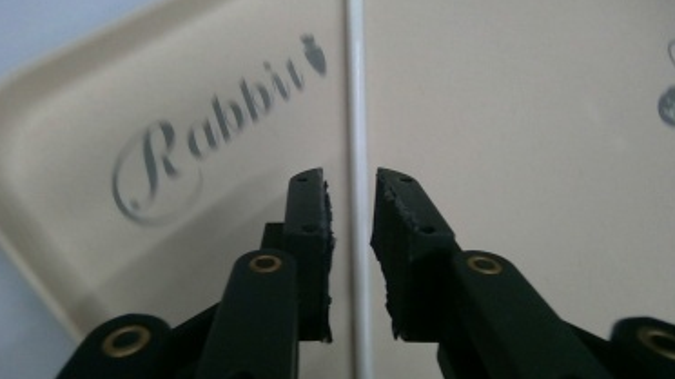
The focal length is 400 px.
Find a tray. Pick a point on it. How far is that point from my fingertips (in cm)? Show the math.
Where the fingertips would meet: at (349, 204), depth ≈ 11.4 cm
Tray: at (138, 145), depth ≈ 14.3 cm
Ahead = object depth − fingertip depth = 14.3 − 11.4 = 2.9 cm
Right of the fingertips ≈ -7.4 cm
Down from the fingertips ≈ -1.9 cm
Total distance = √(ahead² + right² + down²) = √(2.9² + (-7.4)² + (-1.9)²) = 8.2 cm
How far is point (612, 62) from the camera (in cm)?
20.9
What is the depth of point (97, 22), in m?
0.160
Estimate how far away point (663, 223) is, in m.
0.177
